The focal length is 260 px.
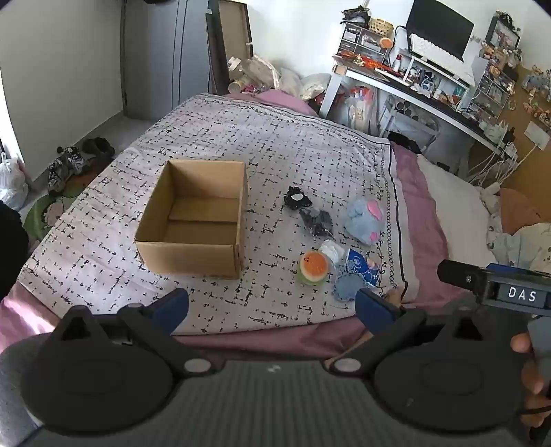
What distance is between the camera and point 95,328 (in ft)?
0.216

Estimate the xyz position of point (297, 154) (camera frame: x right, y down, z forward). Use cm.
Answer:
(6.7, -20.5, 67.2)

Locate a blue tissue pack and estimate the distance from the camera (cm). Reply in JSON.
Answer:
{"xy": [360, 267], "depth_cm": 43.2}

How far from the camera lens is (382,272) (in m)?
0.465

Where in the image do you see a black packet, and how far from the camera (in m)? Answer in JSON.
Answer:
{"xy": [316, 221], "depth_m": 0.472}

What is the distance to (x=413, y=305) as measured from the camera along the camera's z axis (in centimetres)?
42.2

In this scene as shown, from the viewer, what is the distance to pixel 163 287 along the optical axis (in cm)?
38.1

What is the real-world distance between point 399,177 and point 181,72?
1361 mm

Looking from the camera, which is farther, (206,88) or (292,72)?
(206,88)

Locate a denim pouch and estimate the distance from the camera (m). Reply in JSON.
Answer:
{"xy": [347, 286], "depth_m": 0.407}

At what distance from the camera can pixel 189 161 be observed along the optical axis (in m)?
0.449

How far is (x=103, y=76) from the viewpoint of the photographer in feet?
3.819

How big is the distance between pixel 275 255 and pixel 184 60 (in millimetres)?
1411

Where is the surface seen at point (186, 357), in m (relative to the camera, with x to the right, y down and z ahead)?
(-0.024, 0.036, 0.062)

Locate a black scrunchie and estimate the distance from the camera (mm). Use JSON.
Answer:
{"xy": [297, 199], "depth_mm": 519}

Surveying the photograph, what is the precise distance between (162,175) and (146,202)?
106 millimetres

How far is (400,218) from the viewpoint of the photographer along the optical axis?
58.9 cm

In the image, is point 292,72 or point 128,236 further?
point 292,72

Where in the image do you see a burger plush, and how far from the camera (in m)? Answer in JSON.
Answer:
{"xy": [312, 267], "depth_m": 0.405}

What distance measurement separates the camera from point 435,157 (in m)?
1.219

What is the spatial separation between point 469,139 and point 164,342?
5.450ft

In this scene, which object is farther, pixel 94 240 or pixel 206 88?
pixel 206 88
